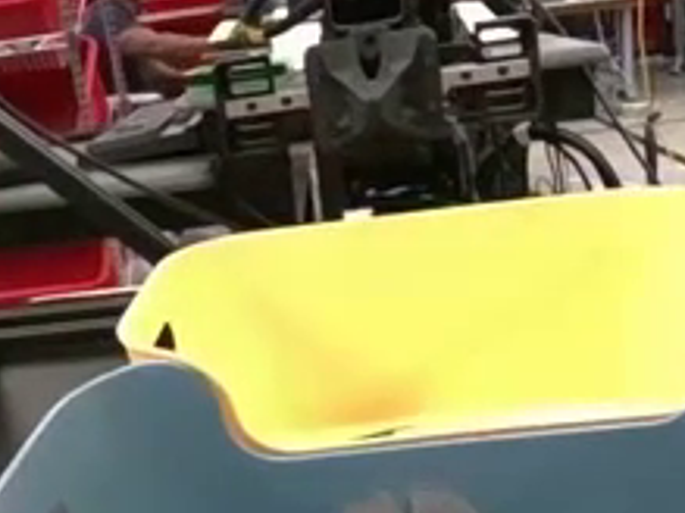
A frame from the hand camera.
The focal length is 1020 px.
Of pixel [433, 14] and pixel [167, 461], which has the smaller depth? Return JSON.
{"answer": "pixel [167, 461]"}
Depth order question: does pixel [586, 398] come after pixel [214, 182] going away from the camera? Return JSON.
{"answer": false}
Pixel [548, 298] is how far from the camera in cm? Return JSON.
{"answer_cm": 57.7}
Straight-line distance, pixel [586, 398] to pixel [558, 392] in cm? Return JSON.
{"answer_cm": 1.6}
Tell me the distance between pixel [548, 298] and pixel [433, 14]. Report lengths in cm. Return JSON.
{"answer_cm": 18.1}
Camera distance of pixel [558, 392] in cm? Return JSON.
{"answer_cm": 57.9}
